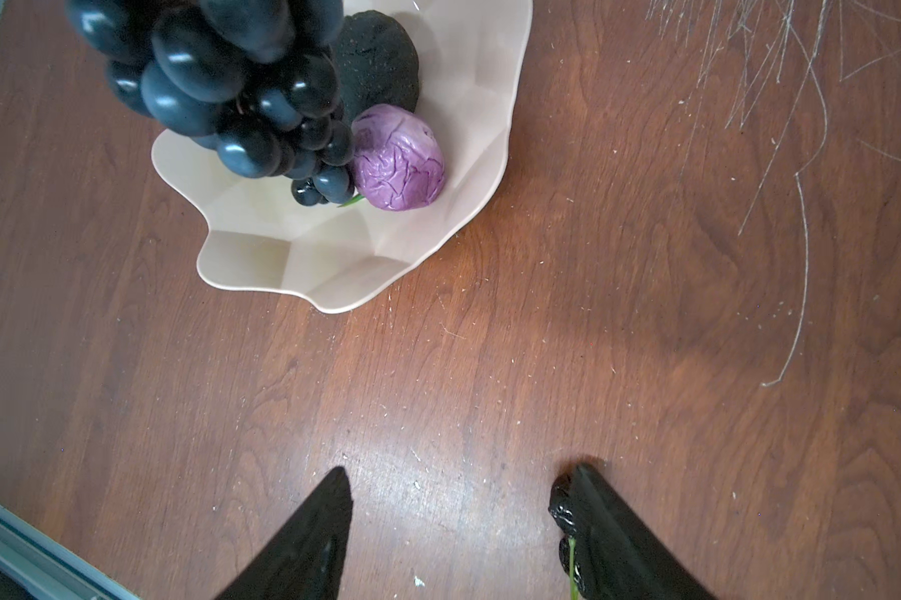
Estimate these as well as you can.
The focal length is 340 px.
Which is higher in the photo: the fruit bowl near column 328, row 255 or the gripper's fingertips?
the fruit bowl near column 328, row 255
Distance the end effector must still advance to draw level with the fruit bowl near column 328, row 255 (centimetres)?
15.9 centimetres
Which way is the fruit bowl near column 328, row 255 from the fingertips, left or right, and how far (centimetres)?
left 9.0 centimetres
